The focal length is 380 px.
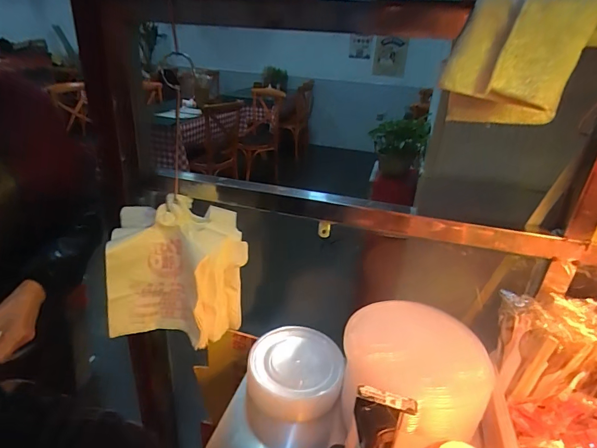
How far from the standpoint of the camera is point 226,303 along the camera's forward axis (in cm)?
76.7

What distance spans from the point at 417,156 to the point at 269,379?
1.384 metres

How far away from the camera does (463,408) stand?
52.1 cm

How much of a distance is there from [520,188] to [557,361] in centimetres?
100.6

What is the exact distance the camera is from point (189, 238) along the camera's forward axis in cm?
68.6

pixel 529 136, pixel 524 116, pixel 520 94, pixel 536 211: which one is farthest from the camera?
pixel 529 136

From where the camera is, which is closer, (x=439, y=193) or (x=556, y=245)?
(x=556, y=245)

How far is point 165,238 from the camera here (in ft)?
2.263

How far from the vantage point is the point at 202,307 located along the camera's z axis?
0.685 metres

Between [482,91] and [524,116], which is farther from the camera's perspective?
[524,116]

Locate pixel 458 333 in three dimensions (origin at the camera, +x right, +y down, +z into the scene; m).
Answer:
(0.258, 0.176, 0.615)

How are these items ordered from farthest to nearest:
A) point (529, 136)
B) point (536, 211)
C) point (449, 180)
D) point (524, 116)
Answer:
point (449, 180), point (529, 136), point (536, 211), point (524, 116)

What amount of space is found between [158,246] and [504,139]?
1.248 meters

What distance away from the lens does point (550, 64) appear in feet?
1.505

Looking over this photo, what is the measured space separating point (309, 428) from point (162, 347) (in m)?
0.531

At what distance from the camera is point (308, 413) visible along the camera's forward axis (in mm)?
632

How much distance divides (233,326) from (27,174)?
47.7 centimetres

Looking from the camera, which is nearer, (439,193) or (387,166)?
(439,193)

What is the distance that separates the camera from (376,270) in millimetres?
913

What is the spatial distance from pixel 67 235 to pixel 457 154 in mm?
1336

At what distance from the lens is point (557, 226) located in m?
0.613

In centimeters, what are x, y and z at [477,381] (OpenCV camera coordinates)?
(25.2, 22.2, 53.6)

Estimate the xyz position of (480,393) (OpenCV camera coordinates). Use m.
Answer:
(0.253, 0.237, 0.531)
